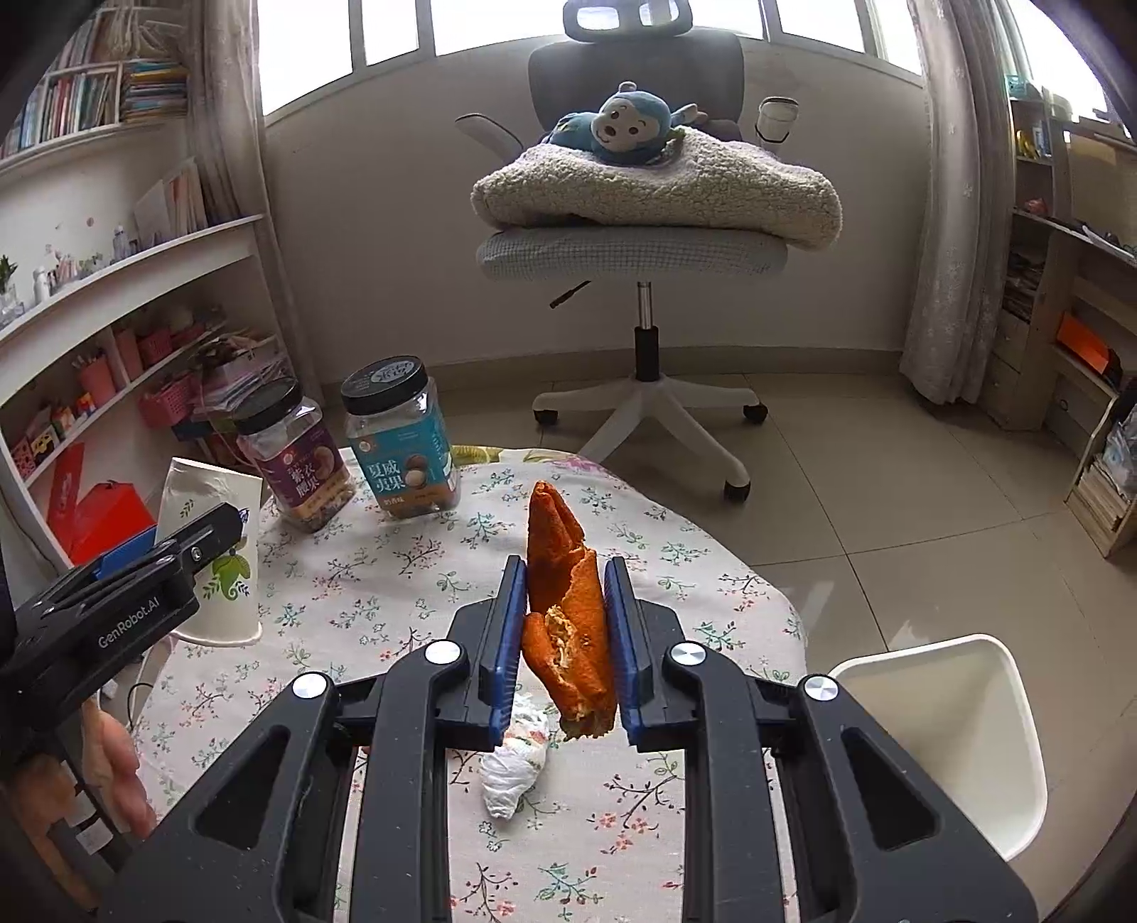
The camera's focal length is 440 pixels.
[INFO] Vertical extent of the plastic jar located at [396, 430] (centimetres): 15.4
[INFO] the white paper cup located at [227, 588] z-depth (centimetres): 14.6
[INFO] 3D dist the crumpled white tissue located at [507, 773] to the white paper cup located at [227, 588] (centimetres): 19.1
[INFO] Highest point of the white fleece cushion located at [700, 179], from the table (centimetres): 35.8
